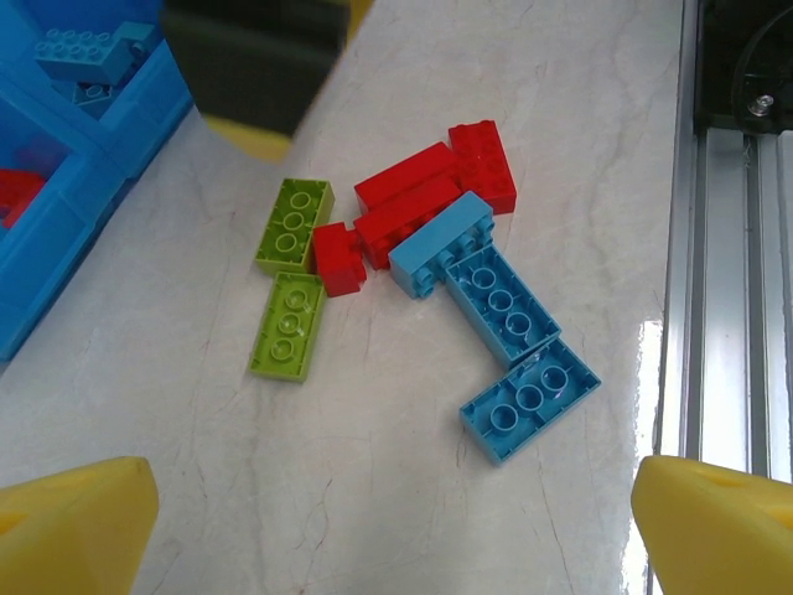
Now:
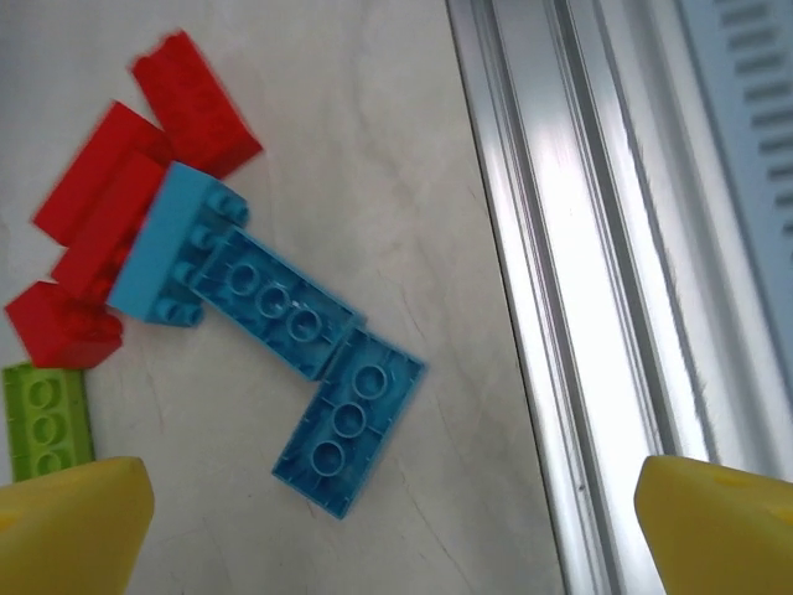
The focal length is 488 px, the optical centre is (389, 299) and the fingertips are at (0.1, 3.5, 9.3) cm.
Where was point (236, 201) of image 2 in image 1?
[491, 232]
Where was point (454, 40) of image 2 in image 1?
[671, 199]
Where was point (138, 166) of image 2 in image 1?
[442, 184]
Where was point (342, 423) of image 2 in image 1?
[523, 398]
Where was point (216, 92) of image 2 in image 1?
[504, 163]
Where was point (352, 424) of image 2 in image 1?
[530, 402]
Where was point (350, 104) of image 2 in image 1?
[584, 208]
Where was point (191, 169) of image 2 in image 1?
[481, 200]
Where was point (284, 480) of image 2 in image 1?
[467, 418]
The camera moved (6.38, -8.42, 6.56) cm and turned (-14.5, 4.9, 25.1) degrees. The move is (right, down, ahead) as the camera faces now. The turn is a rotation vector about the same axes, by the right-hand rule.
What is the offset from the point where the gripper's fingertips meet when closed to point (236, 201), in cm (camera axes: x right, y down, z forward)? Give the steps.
Match in image 1: (491, 232)
Lens distortion: small
Corrected for the turn = (491, 232) rotated by (14.5, -4.9, -25.1) degrees = (387, 73)
Disparity in x = 387 - 236 = 151 px
Pixels from centre = 387 - 389 = -2 px
Depth = (focal length * move right - pixels from centre * move ahead) / disparity = (488 * 6.38 - (-2) * 6.56) / 151 = (3113.44 - (-13.12)) / 151 = 3126.56 / 151 = 20.7 cm
Right of the camera = (x - centre x) * depth / focal length = (236 - 389) * 20.7 / 488 = -6.5 cm
Down from the camera = (y - centre y) * depth / focal length = (201 - 299) * 20.7 / 488 = -4.2 cm
From the fingertips = (right, down, depth) - fingertips = (-6.5, -4.2, 20.7) - (0.1, 3.5, 9.3) = (-6.6, -7.7, 11.4) cm
Between the fingers? no
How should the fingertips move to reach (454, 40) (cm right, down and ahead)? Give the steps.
Match in image 1: (671, 199)
Lens distortion: small
Corrected for the turn = (671, 199) rotated by (14.5, -4.9, -25.1) degrees = (548, -44)
Disparity in x = 548 - 454 = 94 px
Pixels from centre = 548 - 389 = 159 px
Depth = (focal length * move right - pixels from centre * move ahead) / disparity = (488 * 6.38 - 159 * 6.56) / 94 = (3113.44 - 1043.04) / 94 = 2070.4 / 94 = 22.0 cm
Right of the camera = (x - centre x) * depth / focal length = (454 - 389) * 22.0 / 488 = 2.9 cm
Down from the camera = (y - centre y) * depth / focal length = (40 - 299) * 22.0 / 488 = -11.7 cm
From the fingertips = (right, down, depth) - fingertips = (2.9, -11.7, 22.0) - (0.1, 3.5, 9.3) = (2.8, -15.2, 12.7) cm
Between the fingers? no
